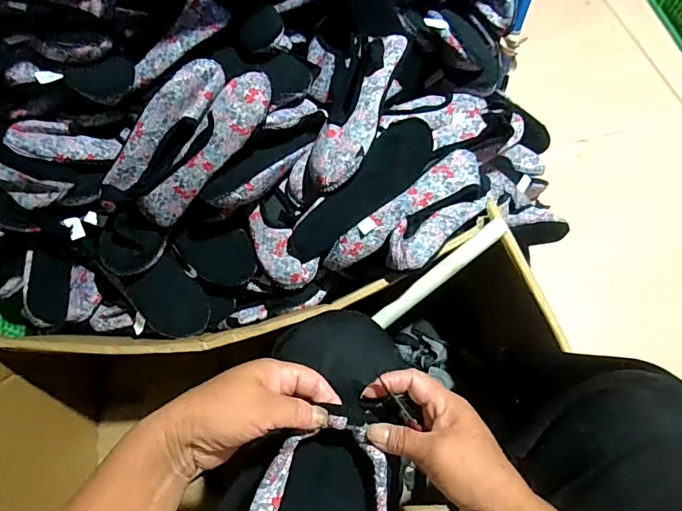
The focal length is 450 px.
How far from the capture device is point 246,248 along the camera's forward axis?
68.9cm

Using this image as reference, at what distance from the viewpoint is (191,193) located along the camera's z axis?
63.0 centimetres

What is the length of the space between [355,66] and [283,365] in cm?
47.8

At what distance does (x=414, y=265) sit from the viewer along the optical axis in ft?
1.892

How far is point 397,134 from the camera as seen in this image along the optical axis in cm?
65.8

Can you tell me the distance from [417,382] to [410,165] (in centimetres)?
40.7

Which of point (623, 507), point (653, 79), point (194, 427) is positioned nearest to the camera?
point (194, 427)

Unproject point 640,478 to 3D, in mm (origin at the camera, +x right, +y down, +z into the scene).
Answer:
(223, 166, 347)

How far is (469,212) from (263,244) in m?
0.296

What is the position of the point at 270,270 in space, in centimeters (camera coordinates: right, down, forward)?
(-10.4, 2.2, 65.4)

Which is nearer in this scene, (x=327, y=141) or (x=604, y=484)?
(x=604, y=484)

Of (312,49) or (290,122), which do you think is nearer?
(290,122)

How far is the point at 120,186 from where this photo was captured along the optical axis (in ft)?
2.073

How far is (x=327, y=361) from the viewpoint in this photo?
42.0 cm

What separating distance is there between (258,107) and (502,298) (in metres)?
0.431

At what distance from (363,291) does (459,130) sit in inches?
12.08

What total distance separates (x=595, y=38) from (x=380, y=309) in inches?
44.37

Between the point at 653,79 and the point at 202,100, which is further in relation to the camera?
the point at 653,79

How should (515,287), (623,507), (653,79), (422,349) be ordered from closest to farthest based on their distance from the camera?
(623,507)
(515,287)
(422,349)
(653,79)

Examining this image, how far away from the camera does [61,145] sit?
2.082 feet

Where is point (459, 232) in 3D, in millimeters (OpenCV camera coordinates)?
(165, -32, 636)

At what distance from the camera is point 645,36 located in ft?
4.188

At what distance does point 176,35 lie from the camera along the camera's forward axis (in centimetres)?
67.1
